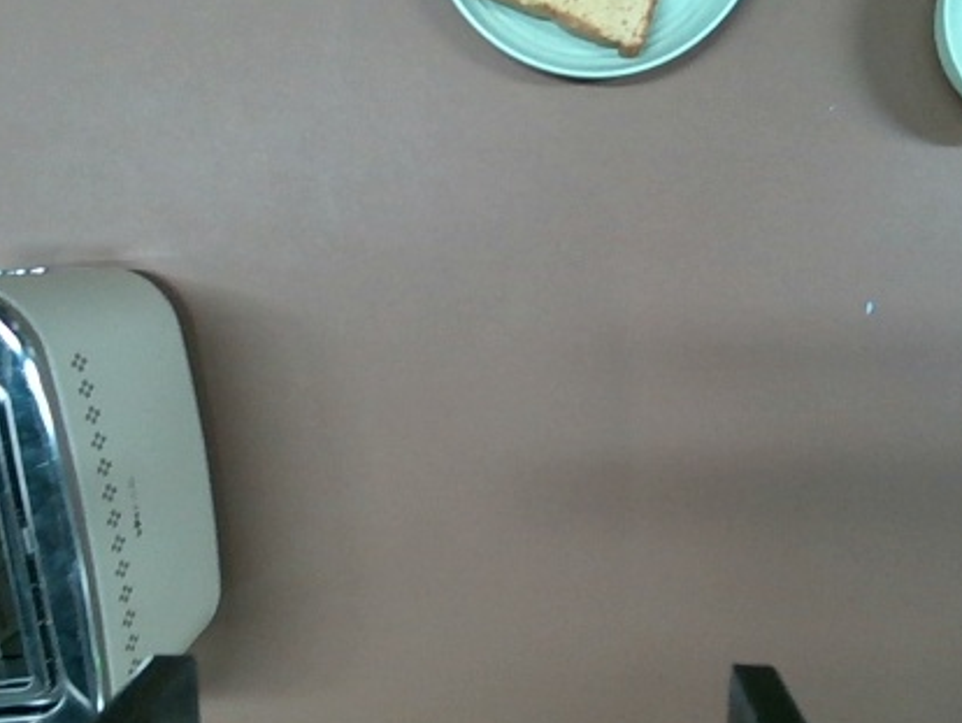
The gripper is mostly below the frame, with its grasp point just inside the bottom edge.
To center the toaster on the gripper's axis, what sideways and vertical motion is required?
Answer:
Left: 216 mm and up: 27 mm.
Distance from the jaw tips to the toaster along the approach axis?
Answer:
243 mm.
